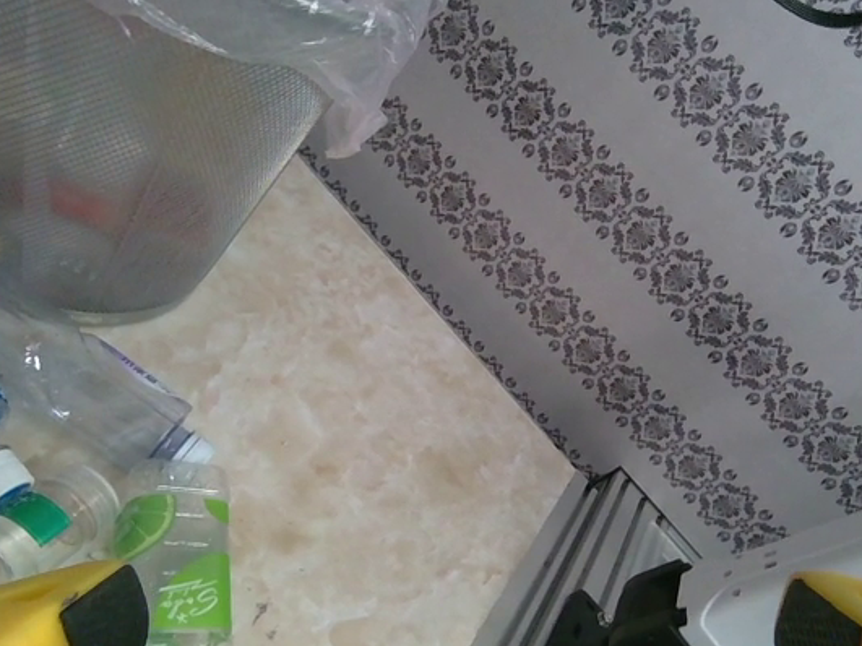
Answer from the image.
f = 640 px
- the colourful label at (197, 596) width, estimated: 3 centimeters
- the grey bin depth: 33 centimeters
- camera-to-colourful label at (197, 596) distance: 32 centimeters
